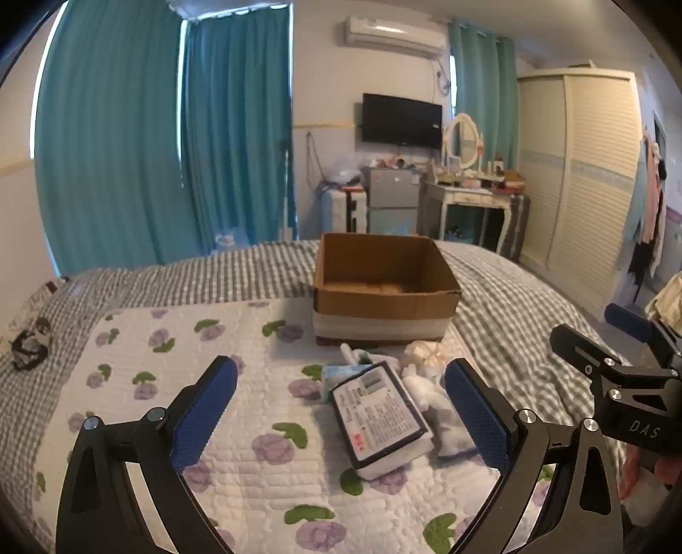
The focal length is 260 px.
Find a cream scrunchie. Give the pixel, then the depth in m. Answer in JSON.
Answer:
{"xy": [424, 354], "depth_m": 0.353}

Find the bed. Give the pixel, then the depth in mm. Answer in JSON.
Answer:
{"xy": [503, 298], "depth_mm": 474}

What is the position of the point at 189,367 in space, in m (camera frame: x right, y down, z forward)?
(-0.238, 0.130, 0.359)

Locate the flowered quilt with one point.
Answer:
(179,384)

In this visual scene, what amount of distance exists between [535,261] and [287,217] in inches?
94.72

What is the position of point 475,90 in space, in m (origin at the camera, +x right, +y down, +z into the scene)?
(1.270, -1.805, 1.670)

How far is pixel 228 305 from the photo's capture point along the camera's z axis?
0.486m

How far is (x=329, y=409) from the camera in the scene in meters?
0.312

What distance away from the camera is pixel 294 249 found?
2.175 feet

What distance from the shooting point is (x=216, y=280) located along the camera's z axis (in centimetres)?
55.6

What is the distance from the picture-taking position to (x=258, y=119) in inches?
69.62

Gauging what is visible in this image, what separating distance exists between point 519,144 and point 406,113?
1340 millimetres

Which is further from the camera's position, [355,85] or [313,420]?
[355,85]

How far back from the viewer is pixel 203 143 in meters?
1.737

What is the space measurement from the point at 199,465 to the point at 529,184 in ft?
9.788

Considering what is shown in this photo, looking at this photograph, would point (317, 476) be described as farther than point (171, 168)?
No

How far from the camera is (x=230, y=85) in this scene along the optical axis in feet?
5.079

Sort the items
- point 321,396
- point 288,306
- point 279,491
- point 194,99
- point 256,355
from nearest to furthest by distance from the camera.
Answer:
1. point 279,491
2. point 321,396
3. point 256,355
4. point 288,306
5. point 194,99

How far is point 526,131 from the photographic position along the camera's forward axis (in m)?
1.797

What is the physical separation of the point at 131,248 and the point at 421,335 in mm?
1497

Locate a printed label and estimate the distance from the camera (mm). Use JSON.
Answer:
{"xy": [377, 414], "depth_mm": 241}
